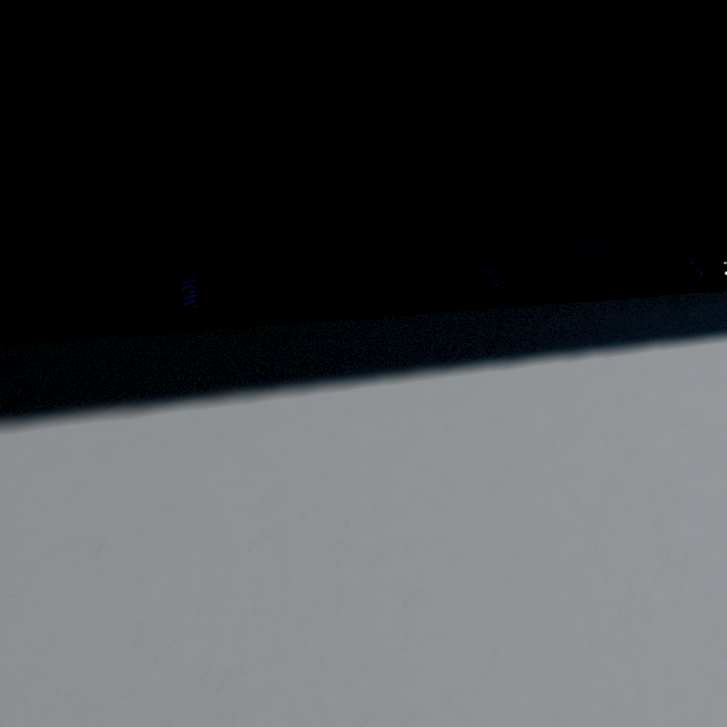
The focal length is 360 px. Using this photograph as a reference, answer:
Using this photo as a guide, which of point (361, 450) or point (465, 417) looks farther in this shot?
point (465, 417)

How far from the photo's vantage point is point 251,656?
5.59 feet

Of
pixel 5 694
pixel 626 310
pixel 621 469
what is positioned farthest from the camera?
pixel 626 310

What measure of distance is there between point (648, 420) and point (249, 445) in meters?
2.95

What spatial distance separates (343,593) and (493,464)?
121cm

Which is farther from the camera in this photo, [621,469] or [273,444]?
[621,469]

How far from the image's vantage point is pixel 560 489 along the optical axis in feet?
7.84

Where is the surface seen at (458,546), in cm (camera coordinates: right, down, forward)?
(55, 106, 210)

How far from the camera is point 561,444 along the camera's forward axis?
101 inches

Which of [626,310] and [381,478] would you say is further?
[626,310]

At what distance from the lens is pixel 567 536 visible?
224 centimetres

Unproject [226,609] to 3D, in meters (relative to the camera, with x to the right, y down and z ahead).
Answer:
(-0.67, 1.20, 1.77)

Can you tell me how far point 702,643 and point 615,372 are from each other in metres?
1.80

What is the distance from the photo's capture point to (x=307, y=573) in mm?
1903

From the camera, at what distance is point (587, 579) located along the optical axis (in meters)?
2.13

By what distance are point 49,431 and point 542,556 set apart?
292 centimetres

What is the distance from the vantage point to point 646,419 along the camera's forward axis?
2.81 meters

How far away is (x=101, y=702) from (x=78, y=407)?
143 centimetres

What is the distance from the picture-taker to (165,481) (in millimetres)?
2020

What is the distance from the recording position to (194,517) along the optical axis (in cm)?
195

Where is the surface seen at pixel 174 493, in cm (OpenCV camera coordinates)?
(-104, 71, 200)

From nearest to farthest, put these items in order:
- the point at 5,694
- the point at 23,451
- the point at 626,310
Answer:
1. the point at 5,694
2. the point at 23,451
3. the point at 626,310

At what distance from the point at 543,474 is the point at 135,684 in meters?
2.44
